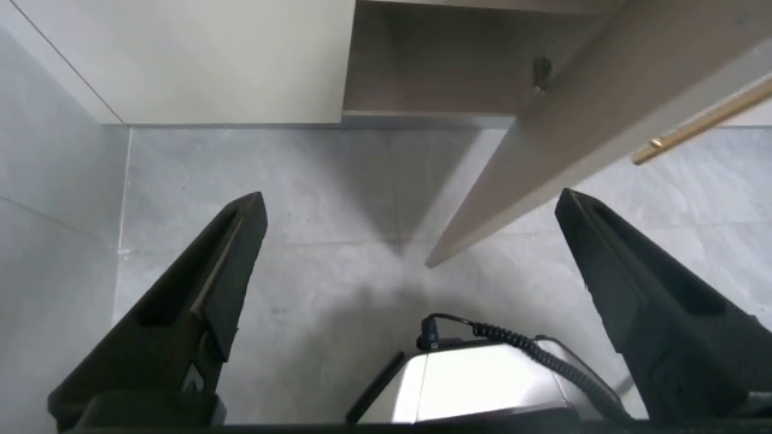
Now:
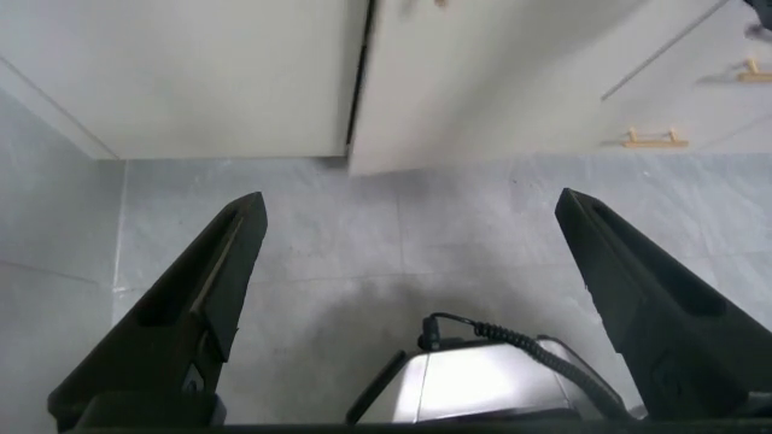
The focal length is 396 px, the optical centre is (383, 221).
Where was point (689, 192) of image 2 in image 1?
[676, 164]
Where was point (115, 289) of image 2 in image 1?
[119, 251]
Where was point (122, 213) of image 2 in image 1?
[127, 180]
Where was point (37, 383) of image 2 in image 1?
[49, 327]
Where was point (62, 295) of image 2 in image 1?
[70, 248]
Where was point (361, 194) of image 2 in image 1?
[357, 164]
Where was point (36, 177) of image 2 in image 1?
[47, 132]
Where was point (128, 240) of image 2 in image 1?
[132, 205]
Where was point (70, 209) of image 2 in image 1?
[78, 167]
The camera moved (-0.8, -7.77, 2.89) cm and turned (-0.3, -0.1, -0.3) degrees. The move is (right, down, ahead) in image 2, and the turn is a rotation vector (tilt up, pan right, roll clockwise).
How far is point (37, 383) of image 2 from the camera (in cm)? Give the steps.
In image 1: (49, 327)
Lens distortion: small
Corrected for the turn = (49, 327) rotated by (0.3, 0.1, 0.3) degrees = (50, 323)
Disparity in y = 323 − 383 = -60 px
Pixels from centre = 323 − 221 = 102 px
Depth = (focal length × move down − pixels from centre × move ahead) ÷ disparity = (396 × (-7.77) − 102 × 2.89) ÷ (-60) = (-3076.92 − 294.78) ÷ (-60) = -3371.7 ÷ (-60) = 56.2 cm
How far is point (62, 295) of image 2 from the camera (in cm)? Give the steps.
In image 1: (70, 248)
Lens distortion: small
Corrected for the turn = (70, 248) rotated by (0.3, 0.1, 0.3) degrees = (71, 244)
Disparity in y = 244 − 295 = -51 px
Pixels from centre = 244 − 221 = 23 px
Depth = (focal length × move down − pixels from centre × move ahead) ÷ disparity = (396 × (-7.77) − 23 × 2.89) ÷ (-51) = (-3076.92 − 66.47) ÷ (-51) = -3143.39 ÷ (-51) = 61.6 cm
